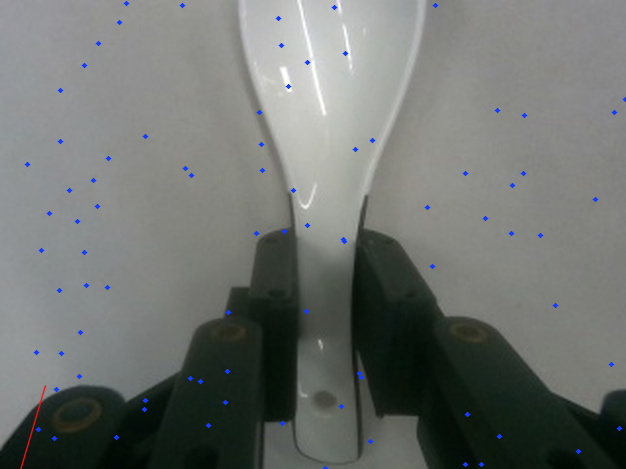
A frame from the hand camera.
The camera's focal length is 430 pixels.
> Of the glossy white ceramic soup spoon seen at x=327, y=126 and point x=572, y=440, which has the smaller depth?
Point x=572, y=440.
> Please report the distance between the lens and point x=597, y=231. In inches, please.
4.3 inches.
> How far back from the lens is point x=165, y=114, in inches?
4.5 inches.
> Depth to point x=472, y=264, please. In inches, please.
4.4 inches.
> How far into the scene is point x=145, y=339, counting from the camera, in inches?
4.6 inches.
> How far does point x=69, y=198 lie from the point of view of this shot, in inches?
4.6 inches.
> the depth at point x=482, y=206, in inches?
4.4 inches.
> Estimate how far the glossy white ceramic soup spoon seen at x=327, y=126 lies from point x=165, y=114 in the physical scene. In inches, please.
2.1 inches.
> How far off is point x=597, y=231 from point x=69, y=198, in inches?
5.5 inches.
